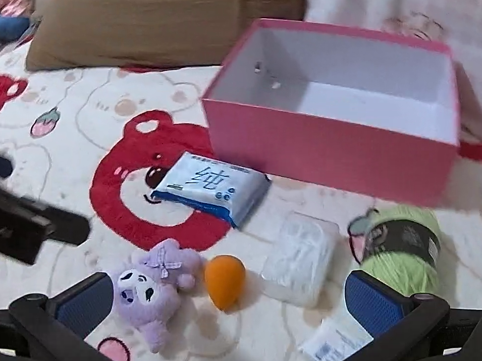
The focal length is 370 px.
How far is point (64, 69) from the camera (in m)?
0.73
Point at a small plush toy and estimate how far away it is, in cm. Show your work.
Position in the image: (177, 266)
Edges: (150, 250), (197, 276)
Span in pixels = sqrt((197 - 150)^2 + (276 - 250)^2) = 54 px
Real span ≈ 5.5 cm
Depth = focal length * real span / span in pixels = 370 * 5.5 / 54 = 37.7 cm
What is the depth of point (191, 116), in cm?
54.9
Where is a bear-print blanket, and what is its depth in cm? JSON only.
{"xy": [91, 138], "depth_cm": 55.6}
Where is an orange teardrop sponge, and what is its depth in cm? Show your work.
Position in the image: (224, 273)
Edges: (219, 256), (233, 303)
Span in pixels = sqrt((233 - 219)^2 + (303 - 256)^2) = 49 px
Real span ≈ 4.7 cm
Depth = focal length * real span / span in pixels = 370 * 4.7 / 49 = 35.5 cm
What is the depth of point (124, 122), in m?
0.57
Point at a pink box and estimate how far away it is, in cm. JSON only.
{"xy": [353, 109], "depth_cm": 50.7}
